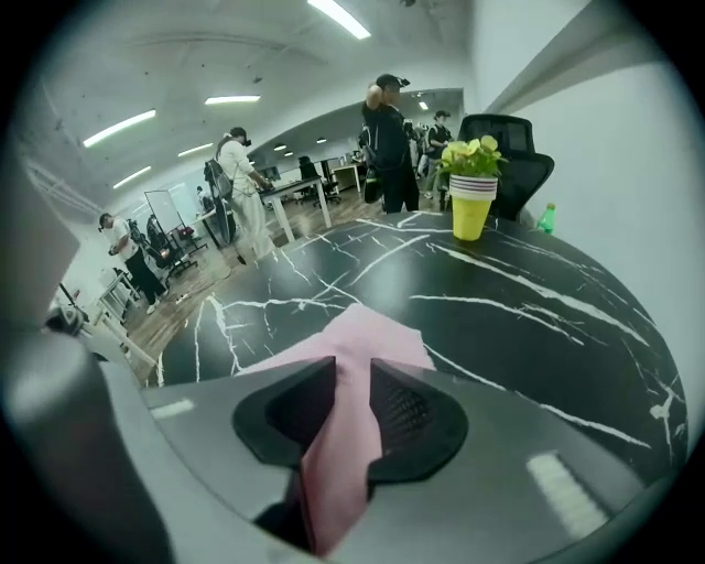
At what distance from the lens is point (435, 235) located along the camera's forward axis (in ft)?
0.924

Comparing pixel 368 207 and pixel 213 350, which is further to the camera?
pixel 368 207

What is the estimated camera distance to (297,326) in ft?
0.578

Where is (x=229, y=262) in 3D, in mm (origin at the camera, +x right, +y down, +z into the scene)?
(-1973, -223, 2208)

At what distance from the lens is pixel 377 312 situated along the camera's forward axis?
0.569ft

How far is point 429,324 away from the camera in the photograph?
15.0 centimetres

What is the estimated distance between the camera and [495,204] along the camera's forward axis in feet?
2.195

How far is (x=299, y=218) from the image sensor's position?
10.302 ft

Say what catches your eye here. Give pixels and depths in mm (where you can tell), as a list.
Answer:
- pink cloth [353,337]
- plant [472,204]: 208 mm
- black office chair [518,154]

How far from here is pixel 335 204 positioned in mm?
3516

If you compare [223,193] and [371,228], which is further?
[223,193]

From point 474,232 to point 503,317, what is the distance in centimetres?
16.2

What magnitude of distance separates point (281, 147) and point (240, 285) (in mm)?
5715

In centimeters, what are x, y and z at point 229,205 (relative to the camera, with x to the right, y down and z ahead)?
(-135.5, -76.4, 143.7)

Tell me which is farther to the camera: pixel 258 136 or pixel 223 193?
pixel 258 136

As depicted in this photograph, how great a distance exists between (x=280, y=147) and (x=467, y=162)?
5809 millimetres

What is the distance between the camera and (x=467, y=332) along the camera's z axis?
0.440 feet

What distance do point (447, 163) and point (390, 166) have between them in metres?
1.343
